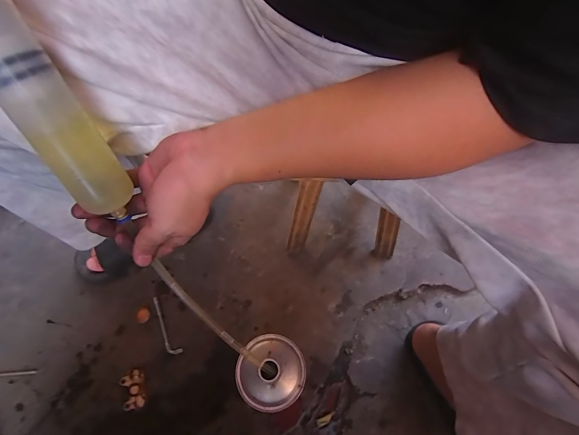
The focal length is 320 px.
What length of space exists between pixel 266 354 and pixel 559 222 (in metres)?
0.322

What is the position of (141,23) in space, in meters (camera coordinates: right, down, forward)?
(-0.128, -0.167, 0.275)

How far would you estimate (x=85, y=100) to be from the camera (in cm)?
27.1

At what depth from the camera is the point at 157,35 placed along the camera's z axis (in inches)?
11.03

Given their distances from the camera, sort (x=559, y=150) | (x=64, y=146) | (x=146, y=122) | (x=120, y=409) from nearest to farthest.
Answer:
1. (x=559, y=150)
2. (x=64, y=146)
3. (x=146, y=122)
4. (x=120, y=409)

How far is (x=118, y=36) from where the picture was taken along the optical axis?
0.864 feet

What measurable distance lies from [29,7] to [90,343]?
0.545m

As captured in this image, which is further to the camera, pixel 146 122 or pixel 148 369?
pixel 148 369

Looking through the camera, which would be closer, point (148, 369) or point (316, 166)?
point (316, 166)

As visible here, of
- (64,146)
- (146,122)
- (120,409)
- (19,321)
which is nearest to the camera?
(64,146)

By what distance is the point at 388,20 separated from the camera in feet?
0.760

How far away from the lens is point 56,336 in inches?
23.24

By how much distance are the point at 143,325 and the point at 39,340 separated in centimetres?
19.3

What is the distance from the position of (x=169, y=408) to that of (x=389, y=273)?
0.461m

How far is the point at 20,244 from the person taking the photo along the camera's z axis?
67.3 centimetres

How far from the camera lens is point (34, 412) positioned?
53.4 cm

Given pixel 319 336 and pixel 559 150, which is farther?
pixel 319 336

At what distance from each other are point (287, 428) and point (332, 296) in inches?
9.07

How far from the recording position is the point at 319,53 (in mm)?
292

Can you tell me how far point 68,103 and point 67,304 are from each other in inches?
20.37

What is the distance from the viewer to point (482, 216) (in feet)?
0.784

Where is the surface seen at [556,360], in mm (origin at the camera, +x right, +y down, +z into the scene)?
(193, 103, 231)

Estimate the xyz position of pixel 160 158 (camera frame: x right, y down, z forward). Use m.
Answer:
(-0.116, -0.053, 0.288)
